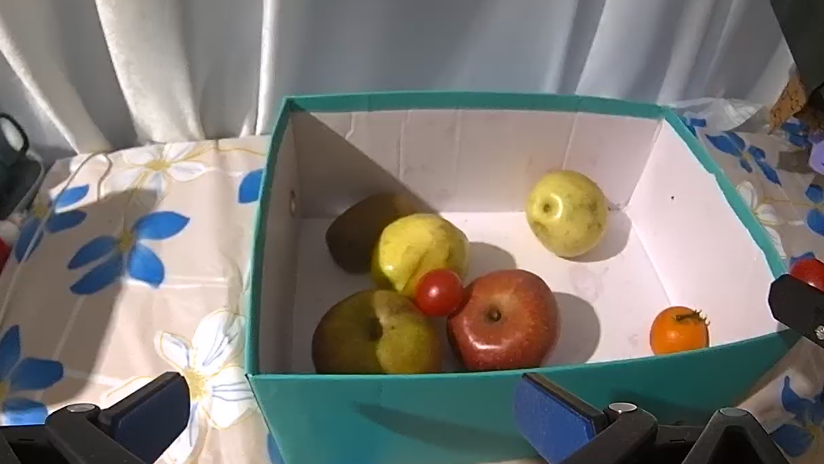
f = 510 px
For the red apple at 505,324 to end up where the teal box at 683,241 is, the camera-frame move is 160 mm to the right, 47 mm up and 50 mm forward.
Given the location of the red apple at 505,324, the move that brings the cherry tomato at 437,296 there in camera terms is 37 mm to the right, 15 mm down and 10 mm back.
